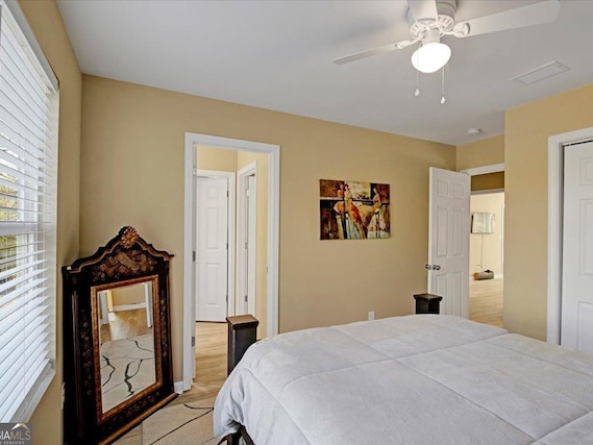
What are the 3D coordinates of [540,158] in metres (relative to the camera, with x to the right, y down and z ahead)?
(2.15, -0.56, 2.87)

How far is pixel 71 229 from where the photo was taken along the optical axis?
6.93 feet

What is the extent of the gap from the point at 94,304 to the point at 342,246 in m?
2.32

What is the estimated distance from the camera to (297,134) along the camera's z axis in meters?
3.29

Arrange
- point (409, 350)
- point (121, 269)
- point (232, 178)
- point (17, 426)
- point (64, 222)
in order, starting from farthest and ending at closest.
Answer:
1. point (232, 178)
2. point (121, 269)
3. point (64, 222)
4. point (409, 350)
5. point (17, 426)

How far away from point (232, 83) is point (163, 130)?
2.25ft

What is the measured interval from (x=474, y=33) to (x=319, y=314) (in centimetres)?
268

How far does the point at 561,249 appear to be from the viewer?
2.76 metres

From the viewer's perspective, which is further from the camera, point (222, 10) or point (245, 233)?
point (245, 233)

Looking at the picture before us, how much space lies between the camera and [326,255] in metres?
3.45

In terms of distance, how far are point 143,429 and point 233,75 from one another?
253 centimetres

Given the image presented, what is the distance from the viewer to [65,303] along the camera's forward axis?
6.21 ft

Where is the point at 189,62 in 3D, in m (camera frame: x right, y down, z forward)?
(-0.73, -1.09, 2.24)

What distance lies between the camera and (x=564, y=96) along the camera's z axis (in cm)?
269

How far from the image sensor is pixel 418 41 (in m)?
1.76

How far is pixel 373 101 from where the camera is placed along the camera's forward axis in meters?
2.92

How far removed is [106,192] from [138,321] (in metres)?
0.99

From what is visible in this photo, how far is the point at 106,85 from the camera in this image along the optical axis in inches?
97.5

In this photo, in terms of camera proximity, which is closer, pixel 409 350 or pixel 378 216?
pixel 409 350

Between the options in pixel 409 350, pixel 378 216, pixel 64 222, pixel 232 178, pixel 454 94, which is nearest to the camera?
pixel 409 350

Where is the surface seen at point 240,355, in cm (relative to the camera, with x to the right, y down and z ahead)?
(-31, 73, 179)

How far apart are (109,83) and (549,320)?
13.3 feet
